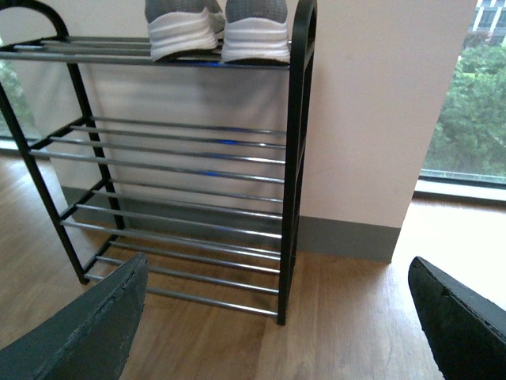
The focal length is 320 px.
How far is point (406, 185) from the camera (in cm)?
67.2
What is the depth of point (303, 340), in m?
0.64
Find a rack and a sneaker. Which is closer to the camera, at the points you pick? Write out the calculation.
Rack: at (58, 47), depth ≈ 48.0 cm
Sneaker: at (255, 27), depth ≈ 36.7 cm
Depths: 36.7 < 48.0
Closer to the camera: sneaker
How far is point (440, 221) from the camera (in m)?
0.95
